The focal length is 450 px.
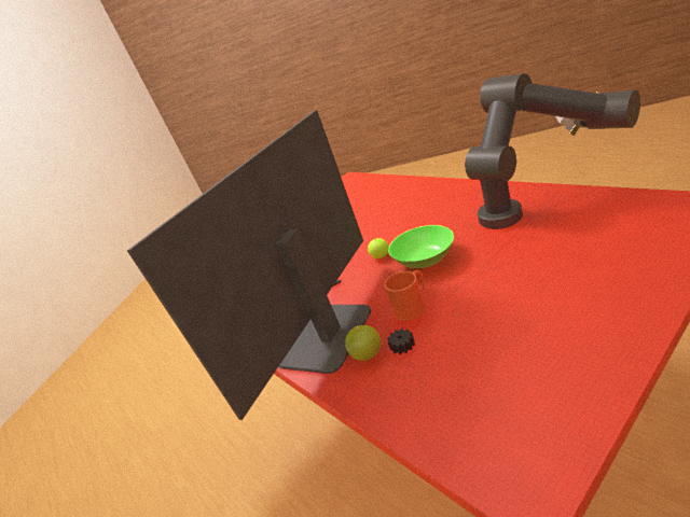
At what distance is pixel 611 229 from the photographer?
1.046m

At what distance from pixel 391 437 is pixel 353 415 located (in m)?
0.096

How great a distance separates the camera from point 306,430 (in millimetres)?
1877

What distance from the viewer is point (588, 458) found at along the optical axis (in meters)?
0.632

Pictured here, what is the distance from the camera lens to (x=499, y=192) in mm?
1173

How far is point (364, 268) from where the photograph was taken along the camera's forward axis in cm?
126.3

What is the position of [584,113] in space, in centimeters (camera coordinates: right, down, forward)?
(59.6, -36.1, 111.7)

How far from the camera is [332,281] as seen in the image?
3.566ft

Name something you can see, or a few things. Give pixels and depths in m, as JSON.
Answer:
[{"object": "bowl", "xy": [422, 246], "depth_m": 1.243}, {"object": "gear", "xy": [401, 341], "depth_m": 0.924}, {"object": "mug", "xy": [408, 297], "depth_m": 0.979}, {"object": "monitor", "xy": [261, 266], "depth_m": 0.867}]

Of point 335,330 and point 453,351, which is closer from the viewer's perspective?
point 453,351

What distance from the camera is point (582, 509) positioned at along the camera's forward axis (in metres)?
0.593

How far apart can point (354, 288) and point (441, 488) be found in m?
0.597

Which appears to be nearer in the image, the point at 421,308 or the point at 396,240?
the point at 421,308

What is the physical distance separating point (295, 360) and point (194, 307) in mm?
346

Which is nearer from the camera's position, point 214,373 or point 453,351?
point 214,373

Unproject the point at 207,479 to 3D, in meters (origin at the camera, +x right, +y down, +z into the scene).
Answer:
(-0.560, 0.902, 1.829)

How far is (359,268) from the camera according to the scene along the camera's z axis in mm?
1272

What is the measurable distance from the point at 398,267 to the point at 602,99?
648 mm
